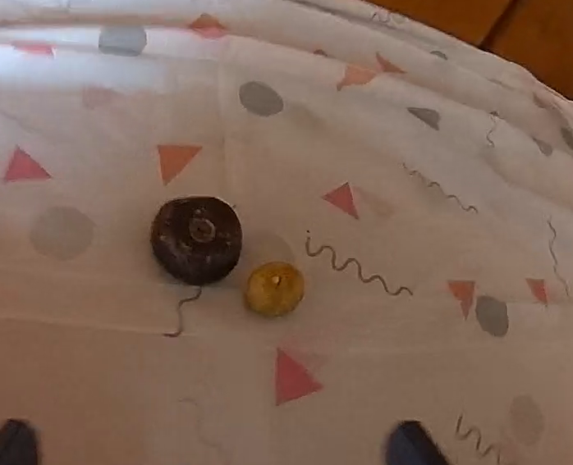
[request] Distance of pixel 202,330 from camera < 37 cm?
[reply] yes
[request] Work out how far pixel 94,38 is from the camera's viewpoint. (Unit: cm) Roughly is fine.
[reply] 28 cm
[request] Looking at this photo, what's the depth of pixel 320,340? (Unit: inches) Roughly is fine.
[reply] 9 in
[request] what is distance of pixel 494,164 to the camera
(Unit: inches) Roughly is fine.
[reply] 15 in
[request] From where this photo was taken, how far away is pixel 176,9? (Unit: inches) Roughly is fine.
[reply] 14 in
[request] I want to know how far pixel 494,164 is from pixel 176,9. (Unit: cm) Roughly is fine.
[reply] 27 cm
